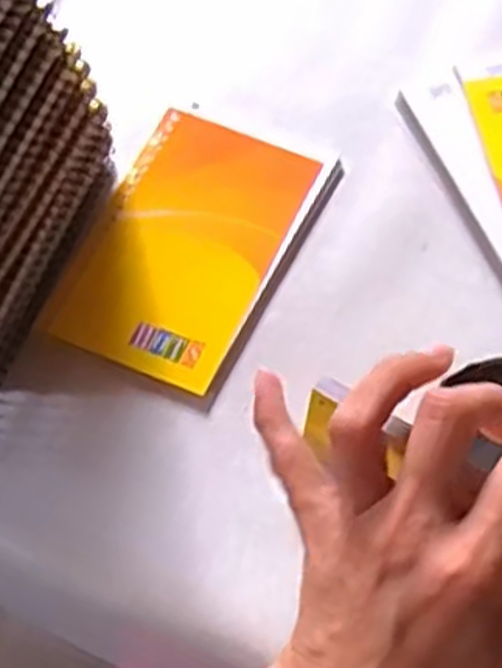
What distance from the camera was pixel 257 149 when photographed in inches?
17.72

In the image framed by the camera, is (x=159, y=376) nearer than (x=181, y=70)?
Yes

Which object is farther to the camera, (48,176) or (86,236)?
(86,236)

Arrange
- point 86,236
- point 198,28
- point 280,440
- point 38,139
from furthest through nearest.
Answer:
point 198,28
point 86,236
point 38,139
point 280,440

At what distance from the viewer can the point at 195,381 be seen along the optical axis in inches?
15.71

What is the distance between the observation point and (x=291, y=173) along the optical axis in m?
0.445

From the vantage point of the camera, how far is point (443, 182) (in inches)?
17.25

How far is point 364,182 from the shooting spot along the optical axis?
1.456 ft

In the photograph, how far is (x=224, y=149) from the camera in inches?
17.72

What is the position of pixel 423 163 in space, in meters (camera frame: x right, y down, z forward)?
(0.081, -0.080, 0.444)

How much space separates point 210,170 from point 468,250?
4.90 inches

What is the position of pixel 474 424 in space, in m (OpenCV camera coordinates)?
(0.069, 0.028, 0.284)

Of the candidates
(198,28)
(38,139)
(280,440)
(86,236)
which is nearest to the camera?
(280,440)

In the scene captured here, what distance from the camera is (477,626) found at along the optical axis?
0.279m

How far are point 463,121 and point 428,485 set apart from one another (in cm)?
22.4

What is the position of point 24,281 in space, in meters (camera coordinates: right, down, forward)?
(-0.092, -0.021, 0.396)

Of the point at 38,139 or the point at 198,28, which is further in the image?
the point at 198,28

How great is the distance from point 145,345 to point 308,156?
123 mm

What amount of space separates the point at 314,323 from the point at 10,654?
835 millimetres

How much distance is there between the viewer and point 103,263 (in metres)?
0.427

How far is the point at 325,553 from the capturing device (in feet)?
1.012

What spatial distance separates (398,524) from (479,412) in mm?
43

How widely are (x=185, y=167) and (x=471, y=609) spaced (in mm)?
253
